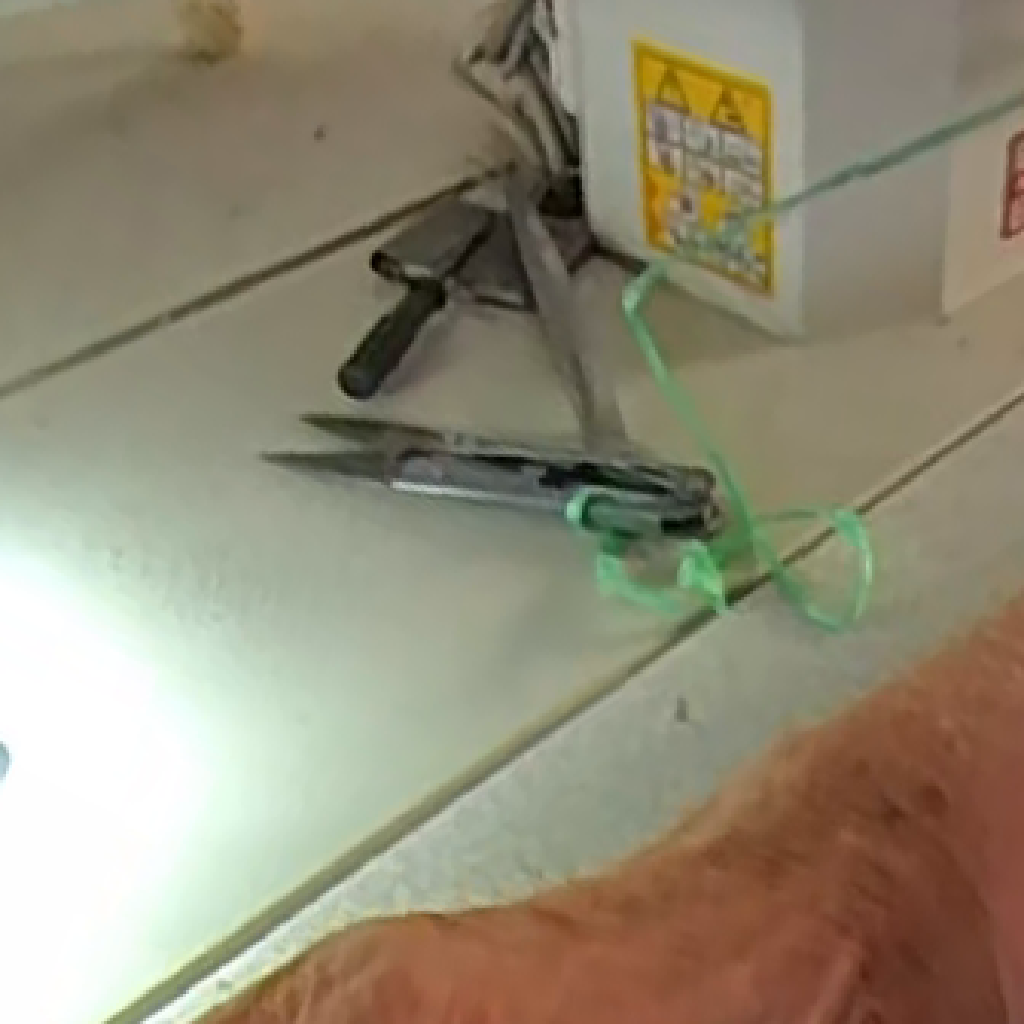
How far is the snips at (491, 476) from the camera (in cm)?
39.2
